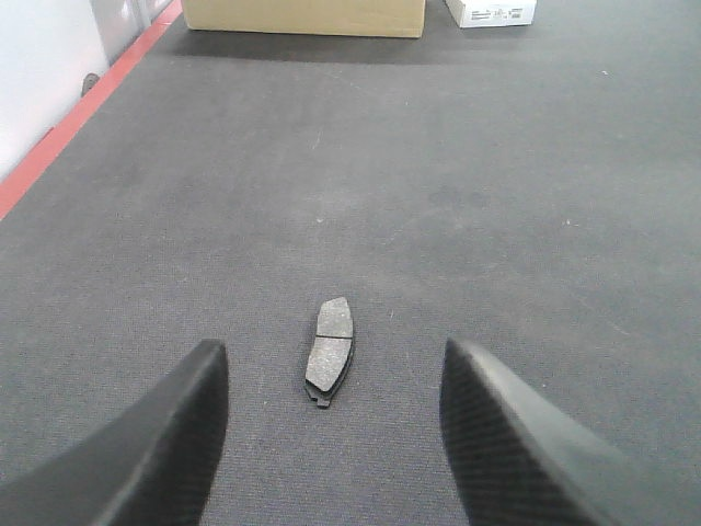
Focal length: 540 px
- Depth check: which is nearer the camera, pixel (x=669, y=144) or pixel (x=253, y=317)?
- pixel (x=253, y=317)
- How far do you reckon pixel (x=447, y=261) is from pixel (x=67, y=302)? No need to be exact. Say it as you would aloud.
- three hundred eighty millimetres
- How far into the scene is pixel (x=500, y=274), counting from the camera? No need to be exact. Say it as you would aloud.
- five hundred forty-six millimetres
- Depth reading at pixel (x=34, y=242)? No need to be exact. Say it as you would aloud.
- five hundred ninety-nine millimetres
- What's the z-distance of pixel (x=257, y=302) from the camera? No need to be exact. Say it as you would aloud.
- five hundred twenty-four millimetres
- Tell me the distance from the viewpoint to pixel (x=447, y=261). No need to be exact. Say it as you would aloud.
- five hundred sixty-three millimetres
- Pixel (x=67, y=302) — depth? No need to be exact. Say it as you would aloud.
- five hundred thirty millimetres
